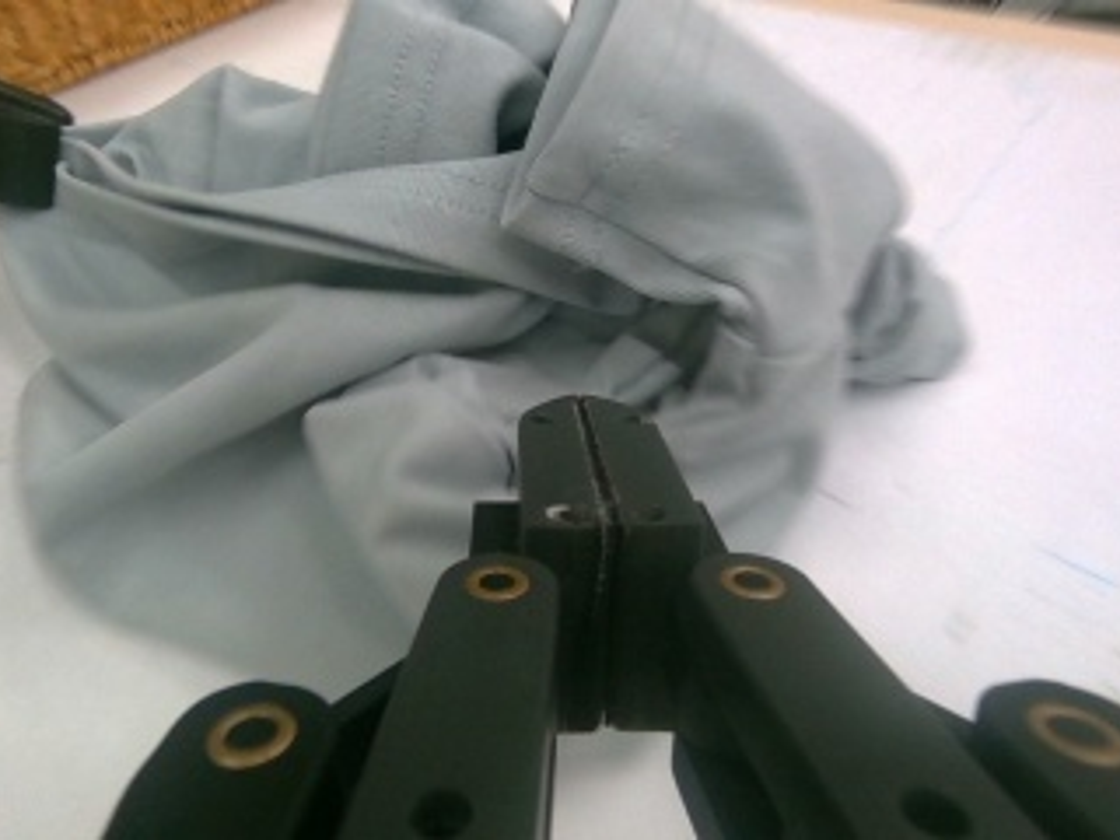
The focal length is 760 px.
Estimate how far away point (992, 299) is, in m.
0.21
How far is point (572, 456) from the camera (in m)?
0.09
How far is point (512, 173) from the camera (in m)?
0.17
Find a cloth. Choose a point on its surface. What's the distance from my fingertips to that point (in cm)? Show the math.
Where the fingertips would meet: pixel (570, 462), depth ≈ 11.2 cm
Cloth: pixel (558, 208), depth ≈ 15.7 cm
Ahead = object depth - fingertip depth = 15.7 - 11.2 = 4.5 cm
Right of the fingertips ≈ 0.1 cm
Down from the fingertips ≈ -5.0 cm
Distance = sqrt(ahead^2 + right^2 + down^2) = sqrt(4.5^2 + 0.1^2 + (-5.0)^2) = 6.7 cm
